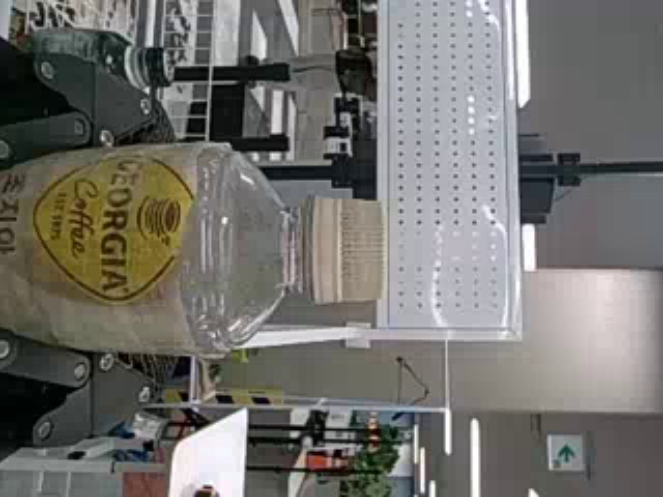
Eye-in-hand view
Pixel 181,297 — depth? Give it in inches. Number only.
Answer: 4.1
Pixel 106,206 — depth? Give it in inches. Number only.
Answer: 4.1
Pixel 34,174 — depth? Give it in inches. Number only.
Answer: 4.4
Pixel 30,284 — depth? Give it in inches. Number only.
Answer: 4.2
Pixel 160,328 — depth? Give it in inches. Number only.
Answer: 4.2
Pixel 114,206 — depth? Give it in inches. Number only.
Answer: 4.1
